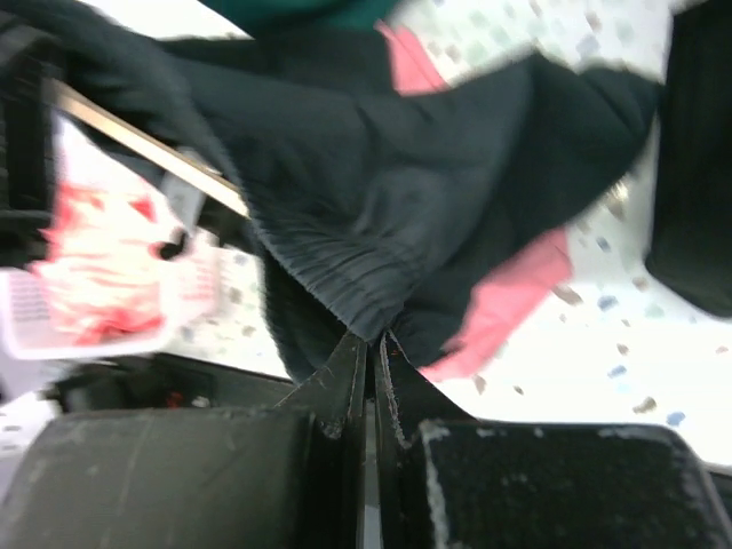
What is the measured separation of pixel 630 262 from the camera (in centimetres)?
36.7

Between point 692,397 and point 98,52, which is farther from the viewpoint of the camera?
point 692,397

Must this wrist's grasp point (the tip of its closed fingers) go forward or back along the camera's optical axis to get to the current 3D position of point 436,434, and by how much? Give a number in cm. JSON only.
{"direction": "back", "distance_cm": 11.6}

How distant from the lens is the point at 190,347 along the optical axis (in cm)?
59.9

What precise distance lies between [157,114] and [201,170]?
43 mm

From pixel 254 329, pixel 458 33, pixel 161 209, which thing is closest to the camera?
pixel 458 33

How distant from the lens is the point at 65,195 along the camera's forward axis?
24.73 inches

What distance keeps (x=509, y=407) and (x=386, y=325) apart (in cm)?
31.9

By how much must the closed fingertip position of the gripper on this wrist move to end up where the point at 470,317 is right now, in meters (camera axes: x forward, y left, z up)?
(0.262, -0.088, -0.015)

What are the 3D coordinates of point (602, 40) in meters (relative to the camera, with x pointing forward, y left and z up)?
(0.371, -0.189, 0.201)

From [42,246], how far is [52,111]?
62mm

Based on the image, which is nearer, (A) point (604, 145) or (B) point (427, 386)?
(B) point (427, 386)

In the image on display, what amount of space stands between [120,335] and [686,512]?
608 millimetres

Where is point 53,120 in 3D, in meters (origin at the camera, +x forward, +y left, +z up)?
(0.204, 0.148, 0.074)

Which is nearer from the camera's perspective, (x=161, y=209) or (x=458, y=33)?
(x=458, y=33)

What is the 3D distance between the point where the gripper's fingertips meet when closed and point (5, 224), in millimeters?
175

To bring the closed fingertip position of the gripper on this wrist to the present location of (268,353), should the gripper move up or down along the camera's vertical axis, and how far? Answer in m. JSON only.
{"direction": "down", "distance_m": 0.069}

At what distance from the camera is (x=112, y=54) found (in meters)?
0.205

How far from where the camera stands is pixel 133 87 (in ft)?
0.696

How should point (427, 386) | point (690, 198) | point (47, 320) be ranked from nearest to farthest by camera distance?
1. point (427, 386)
2. point (690, 198)
3. point (47, 320)

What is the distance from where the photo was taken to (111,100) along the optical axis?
215 mm

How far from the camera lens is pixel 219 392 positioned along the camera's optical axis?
576 millimetres

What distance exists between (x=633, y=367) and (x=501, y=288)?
0.124m

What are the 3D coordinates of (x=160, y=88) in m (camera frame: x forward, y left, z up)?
(0.209, 0.101, 0.090)

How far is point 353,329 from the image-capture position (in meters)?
0.132

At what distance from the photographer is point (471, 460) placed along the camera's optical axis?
0.032 meters

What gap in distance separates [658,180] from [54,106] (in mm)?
401
